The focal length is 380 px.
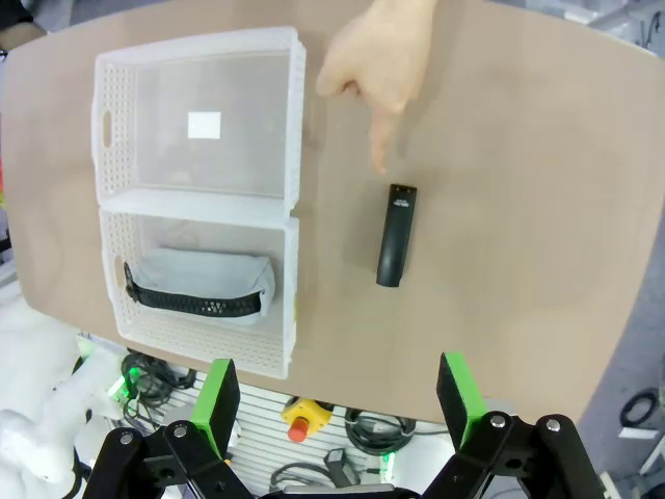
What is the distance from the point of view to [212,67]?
0.43 metres

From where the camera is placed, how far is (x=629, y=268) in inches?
16.00

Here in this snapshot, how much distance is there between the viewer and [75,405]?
66.7 cm

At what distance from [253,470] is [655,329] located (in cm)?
170.0

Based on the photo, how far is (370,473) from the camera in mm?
757

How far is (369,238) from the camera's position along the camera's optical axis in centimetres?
47.3

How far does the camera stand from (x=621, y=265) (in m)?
0.41

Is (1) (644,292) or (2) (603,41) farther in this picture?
(1) (644,292)

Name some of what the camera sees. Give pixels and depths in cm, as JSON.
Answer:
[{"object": "black stapler", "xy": [395, 234], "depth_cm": 41.8}]

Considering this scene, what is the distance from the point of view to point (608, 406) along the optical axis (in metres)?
1.38

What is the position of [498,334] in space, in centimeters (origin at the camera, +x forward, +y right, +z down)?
(47.8, 22.5, 10.7)

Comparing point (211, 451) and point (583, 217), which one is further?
point (583, 217)

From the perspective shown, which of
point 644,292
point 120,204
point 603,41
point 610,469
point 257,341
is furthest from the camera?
point 610,469

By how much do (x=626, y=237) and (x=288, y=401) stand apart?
69.5cm

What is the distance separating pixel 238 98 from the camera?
0.44 meters

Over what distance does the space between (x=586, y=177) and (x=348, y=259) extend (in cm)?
32.6

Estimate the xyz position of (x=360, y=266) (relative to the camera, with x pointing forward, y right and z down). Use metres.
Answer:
(0.487, 0.033, 0.014)

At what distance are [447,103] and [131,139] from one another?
436 mm
